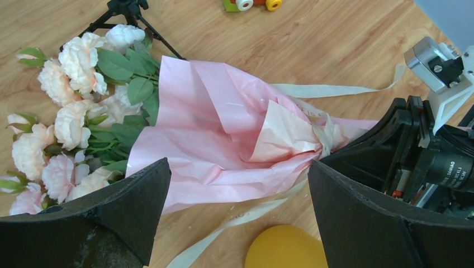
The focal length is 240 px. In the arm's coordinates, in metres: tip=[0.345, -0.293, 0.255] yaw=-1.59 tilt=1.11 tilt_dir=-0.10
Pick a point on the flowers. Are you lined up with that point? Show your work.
Flowers: pixel (72, 111)
Going straight down, the gripper lands at: (221, 175)
Offset right in the picture ~ -0.183 m
Offset up in the picture ~ 0.075 m
Picture right, in the arm's axes = (cos(yaw), sin(yaw)) = (cos(-1.59), sin(-1.59)) = (-0.019, -1.000)
Picture up, in the arm's axes = (-sin(yaw), cos(yaw)) = (1.000, -0.019)
Move = offset right * picture right + offset up * picture up = -0.183 * (-0.019, -1.000) + 0.075 * (1.000, -0.019) = (0.078, 0.182) m
Target = tip + move = (0.345, -0.293) + (0.078, 0.182) = (0.423, -0.111) m
Distance to move = sqrt(0.078**2 + 0.182**2) = 0.198 m
Lined up (within 0.02 m)? 0.198 >= 0.02, so no
